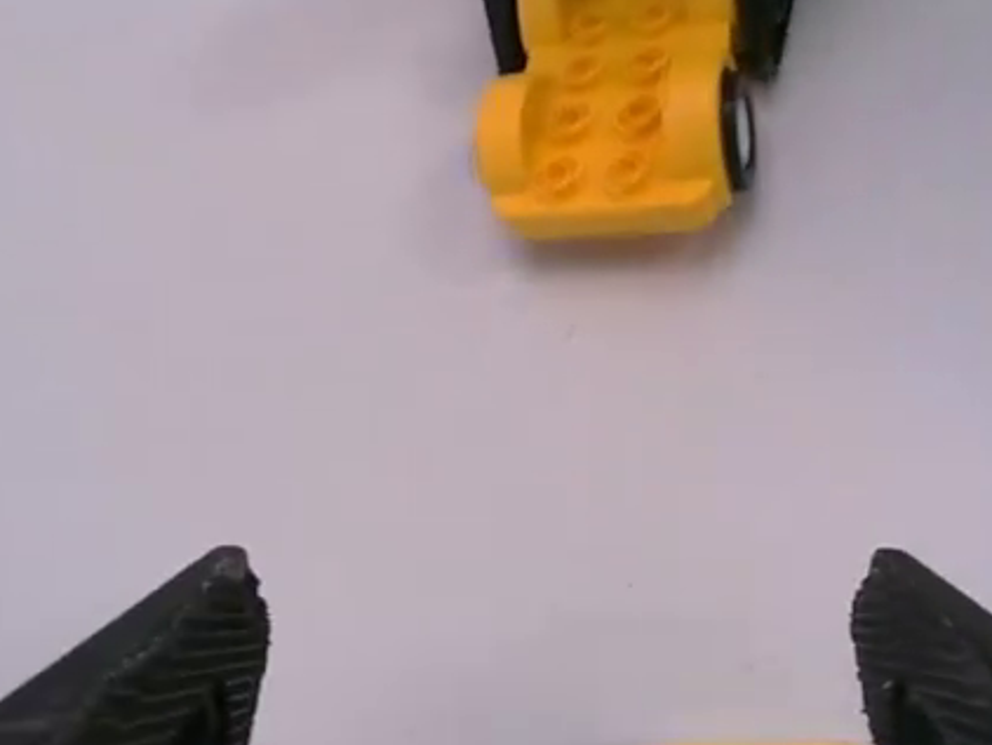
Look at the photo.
To touch the yellow block seen at (600, 142), the robot must shift its gripper 1 centimetre to the right, 1 centimetre up and 13 centimetres forward.
